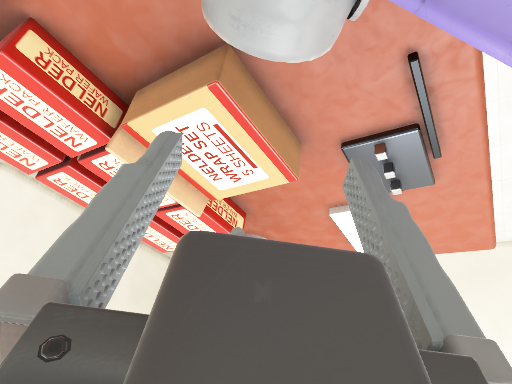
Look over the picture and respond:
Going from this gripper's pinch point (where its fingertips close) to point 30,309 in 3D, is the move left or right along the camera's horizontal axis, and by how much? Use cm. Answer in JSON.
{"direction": "left", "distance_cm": 5.0}

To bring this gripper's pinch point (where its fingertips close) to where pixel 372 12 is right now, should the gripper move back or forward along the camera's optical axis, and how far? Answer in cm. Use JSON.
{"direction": "forward", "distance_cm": 27.8}

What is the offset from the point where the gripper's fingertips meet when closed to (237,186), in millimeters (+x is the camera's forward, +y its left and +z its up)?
(501, 41, -5)

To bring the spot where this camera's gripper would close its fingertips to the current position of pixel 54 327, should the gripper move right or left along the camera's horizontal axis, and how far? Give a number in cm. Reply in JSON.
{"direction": "left", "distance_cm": 3.8}

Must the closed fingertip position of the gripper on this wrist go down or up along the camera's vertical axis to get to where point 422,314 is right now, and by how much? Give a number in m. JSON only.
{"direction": "down", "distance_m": 0.046}

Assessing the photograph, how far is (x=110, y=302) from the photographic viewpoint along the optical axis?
2.654 meters

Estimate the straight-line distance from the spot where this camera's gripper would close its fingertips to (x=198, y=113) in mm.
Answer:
375

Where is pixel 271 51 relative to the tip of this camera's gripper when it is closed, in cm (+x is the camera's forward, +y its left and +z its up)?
(0.3, -0.3, 5.5)

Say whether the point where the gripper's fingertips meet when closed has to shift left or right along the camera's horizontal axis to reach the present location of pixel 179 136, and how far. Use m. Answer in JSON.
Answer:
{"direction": "left", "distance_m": 0.040}

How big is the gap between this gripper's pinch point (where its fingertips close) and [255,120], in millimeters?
374

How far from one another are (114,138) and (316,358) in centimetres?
59.4

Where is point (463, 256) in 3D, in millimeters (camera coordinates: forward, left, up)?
(2384, -1448, -450)

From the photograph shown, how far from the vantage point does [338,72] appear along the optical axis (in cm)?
52.8

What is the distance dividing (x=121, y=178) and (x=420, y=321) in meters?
0.102

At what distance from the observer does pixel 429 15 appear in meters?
0.127

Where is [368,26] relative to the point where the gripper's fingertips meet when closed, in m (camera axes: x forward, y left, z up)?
(0.294, -0.148, 0.208)

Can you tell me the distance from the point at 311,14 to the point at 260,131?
38.2 cm

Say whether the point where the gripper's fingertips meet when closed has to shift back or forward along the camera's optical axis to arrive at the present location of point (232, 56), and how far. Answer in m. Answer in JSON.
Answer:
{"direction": "forward", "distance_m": 0.341}

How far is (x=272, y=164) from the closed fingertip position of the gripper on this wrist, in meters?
0.430

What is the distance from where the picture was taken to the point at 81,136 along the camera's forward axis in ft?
1.979
